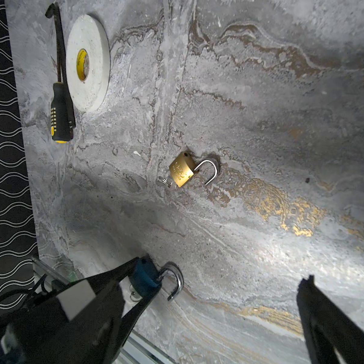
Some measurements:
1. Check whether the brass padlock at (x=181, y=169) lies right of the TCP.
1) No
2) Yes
1
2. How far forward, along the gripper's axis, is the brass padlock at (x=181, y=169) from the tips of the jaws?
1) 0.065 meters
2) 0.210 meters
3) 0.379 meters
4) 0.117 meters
4
